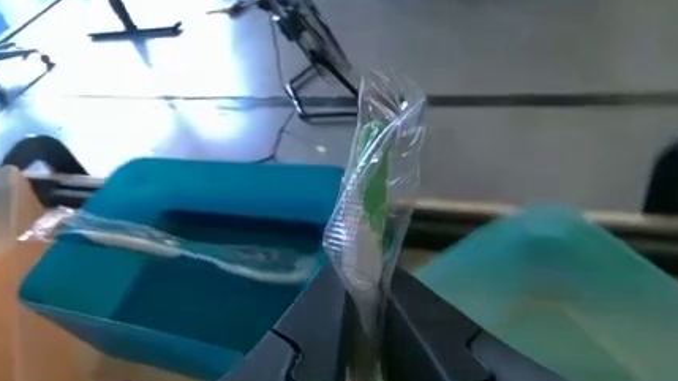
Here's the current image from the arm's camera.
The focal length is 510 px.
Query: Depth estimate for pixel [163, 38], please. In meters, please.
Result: 2.900 meters
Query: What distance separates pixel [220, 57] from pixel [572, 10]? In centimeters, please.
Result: 160.1 centimeters
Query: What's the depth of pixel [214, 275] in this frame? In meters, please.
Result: 0.339 meters
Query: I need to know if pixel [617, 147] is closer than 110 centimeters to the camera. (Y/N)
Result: N
